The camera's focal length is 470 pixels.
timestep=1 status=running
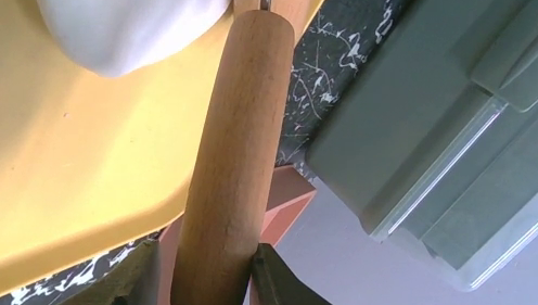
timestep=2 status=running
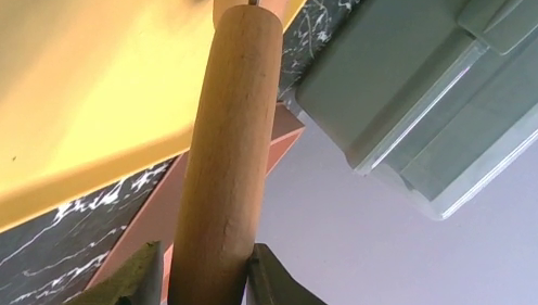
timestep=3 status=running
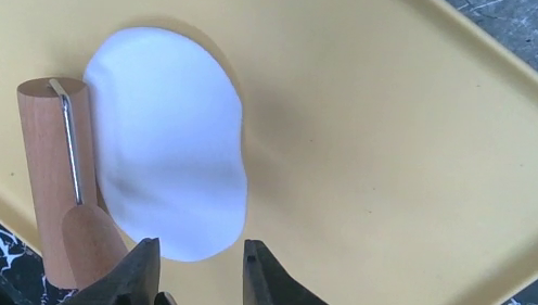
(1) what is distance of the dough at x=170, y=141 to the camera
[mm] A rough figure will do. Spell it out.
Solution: two hundred twenty-two millimetres
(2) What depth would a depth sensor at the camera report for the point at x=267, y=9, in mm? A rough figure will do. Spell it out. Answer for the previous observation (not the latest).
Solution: one hundred fifty-four millimetres
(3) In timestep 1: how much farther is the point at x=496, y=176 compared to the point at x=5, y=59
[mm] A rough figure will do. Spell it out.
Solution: three hundred fourteen millimetres
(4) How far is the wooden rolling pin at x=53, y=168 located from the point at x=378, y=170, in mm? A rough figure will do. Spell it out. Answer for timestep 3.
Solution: one hundred forty-two millimetres
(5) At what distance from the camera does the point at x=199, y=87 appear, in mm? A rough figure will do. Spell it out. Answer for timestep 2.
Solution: two hundred eighty millimetres
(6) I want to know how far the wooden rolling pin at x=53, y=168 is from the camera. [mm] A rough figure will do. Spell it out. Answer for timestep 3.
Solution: two hundred one millimetres
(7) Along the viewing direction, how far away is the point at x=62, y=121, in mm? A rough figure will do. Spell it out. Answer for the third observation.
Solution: one hundred ninety-seven millimetres
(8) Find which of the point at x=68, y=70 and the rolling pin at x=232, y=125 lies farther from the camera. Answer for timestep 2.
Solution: the point at x=68, y=70
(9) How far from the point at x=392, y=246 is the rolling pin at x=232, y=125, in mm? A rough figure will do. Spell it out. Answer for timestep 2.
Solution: six hundred forty-two millimetres
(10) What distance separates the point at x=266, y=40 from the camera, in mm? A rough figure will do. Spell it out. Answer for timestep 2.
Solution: one hundred forty-nine millimetres
